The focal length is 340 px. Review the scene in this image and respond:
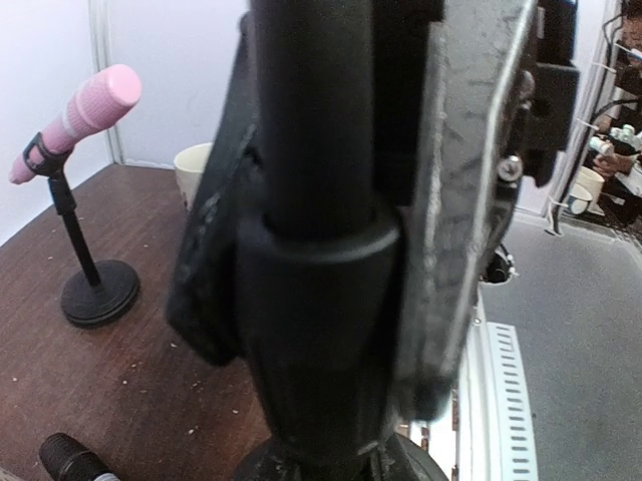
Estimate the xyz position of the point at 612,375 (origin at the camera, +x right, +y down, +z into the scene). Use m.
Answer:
(0.355, 0.156, 0.301)

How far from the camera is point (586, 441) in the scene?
9.43 inches

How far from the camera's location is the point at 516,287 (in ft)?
1.402

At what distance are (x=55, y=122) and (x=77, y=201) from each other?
425 millimetres

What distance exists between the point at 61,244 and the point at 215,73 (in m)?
0.430

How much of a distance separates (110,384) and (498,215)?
35.6cm

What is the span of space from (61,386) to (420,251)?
39.0 cm

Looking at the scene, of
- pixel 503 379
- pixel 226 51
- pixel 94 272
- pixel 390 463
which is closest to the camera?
pixel 390 463

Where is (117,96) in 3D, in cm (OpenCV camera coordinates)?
(-15.1, -11.0, 19.2)

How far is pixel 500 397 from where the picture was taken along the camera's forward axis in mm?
293

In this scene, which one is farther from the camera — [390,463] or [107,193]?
[107,193]

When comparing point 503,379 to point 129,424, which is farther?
point 503,379

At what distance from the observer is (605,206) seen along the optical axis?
0.721 m

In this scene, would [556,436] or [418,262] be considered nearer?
[418,262]

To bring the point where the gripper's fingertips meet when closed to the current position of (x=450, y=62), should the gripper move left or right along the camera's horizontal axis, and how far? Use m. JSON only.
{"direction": "right", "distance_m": 0.016}

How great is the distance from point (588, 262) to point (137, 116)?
99.7 cm

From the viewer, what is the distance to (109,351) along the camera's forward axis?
302 mm

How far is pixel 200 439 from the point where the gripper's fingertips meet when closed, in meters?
0.220

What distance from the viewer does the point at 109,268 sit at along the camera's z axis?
380mm

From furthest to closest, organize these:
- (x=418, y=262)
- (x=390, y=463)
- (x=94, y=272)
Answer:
(x=94, y=272)
(x=390, y=463)
(x=418, y=262)

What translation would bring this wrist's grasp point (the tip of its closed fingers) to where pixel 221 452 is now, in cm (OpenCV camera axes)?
(-9.2, 11.7, 14.7)

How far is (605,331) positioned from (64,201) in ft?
2.256

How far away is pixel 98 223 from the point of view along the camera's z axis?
1.591ft

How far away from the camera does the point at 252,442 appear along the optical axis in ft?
0.824

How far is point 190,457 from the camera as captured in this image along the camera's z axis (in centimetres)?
23.1

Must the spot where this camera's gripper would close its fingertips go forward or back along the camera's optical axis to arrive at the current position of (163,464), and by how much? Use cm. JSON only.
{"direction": "forward", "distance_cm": 12.8}

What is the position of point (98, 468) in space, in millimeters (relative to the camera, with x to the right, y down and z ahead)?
(-178, 167, 180)
